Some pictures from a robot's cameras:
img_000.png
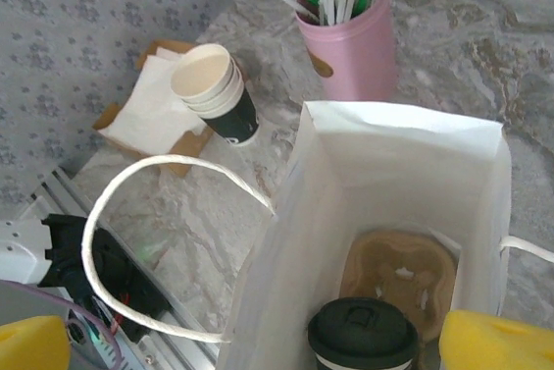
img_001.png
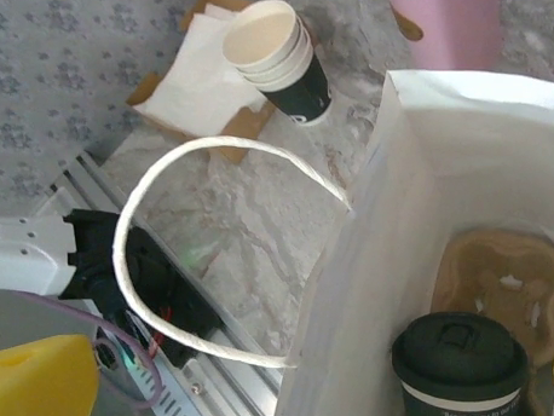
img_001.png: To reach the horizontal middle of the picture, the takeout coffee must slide left.
